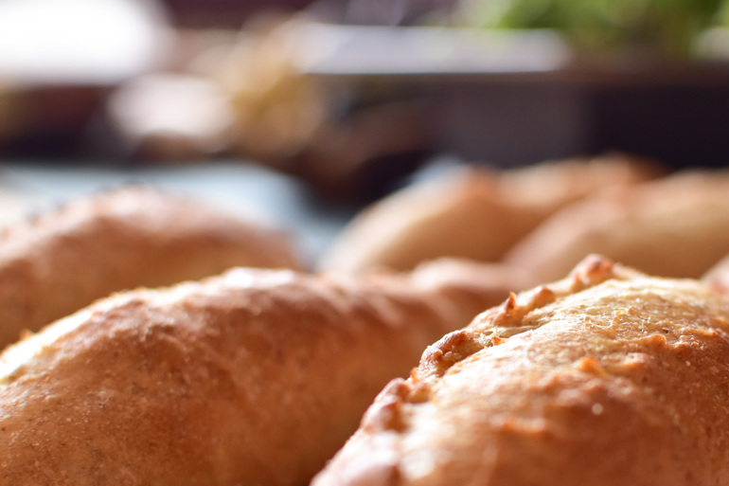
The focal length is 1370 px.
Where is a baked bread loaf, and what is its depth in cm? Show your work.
Location: (471, 211)
Endpoints: (322, 258), (656, 168)
Size in pixels = √((656 − 322)² + (258 − 168)²) = 346 px
Actual size ≈ 12.5 cm
Distance = focal length × actual size / size in pixels = 1370 × 12.5 / 346 = 49.5 cm
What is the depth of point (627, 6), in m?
0.56
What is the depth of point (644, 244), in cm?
46.1
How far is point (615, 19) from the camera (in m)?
0.56
